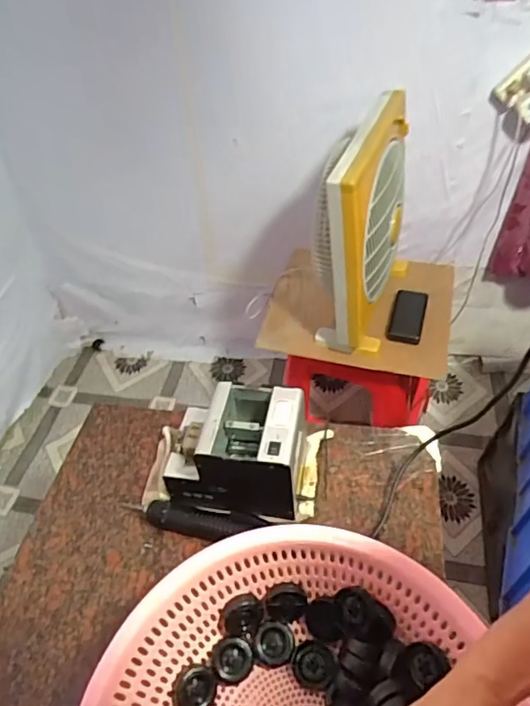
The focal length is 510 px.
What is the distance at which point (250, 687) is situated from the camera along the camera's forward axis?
1.860 feet

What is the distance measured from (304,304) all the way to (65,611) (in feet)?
2.866

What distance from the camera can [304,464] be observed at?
76.4 cm

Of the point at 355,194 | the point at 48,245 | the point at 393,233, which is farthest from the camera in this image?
the point at 48,245

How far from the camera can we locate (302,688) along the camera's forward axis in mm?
555

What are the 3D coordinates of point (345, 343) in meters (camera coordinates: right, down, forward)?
(0.178, -0.021, 1.120)

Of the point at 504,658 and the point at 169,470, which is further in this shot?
the point at 169,470

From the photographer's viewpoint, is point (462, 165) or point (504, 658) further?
point (462, 165)

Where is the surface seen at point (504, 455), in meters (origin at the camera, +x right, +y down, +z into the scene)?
(0.644, 0.277, 1.362)

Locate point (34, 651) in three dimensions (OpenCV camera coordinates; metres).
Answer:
(-0.285, 0.369, 0.626)

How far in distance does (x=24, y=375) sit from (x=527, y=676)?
166.2 centimetres

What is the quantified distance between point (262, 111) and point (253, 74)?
0.697 ft

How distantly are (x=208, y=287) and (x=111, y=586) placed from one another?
1134mm

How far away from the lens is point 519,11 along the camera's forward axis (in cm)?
121.2

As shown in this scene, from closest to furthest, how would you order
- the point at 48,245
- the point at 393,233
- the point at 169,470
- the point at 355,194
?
the point at 169,470 < the point at 355,194 < the point at 393,233 < the point at 48,245

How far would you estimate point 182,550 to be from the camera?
705 millimetres

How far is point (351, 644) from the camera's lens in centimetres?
54.3

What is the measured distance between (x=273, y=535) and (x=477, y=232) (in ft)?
3.927

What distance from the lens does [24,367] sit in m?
1.679

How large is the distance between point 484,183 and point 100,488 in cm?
119.8

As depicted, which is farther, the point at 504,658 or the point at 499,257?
the point at 499,257

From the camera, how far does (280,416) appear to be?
2.196 feet

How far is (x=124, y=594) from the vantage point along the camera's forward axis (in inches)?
26.18
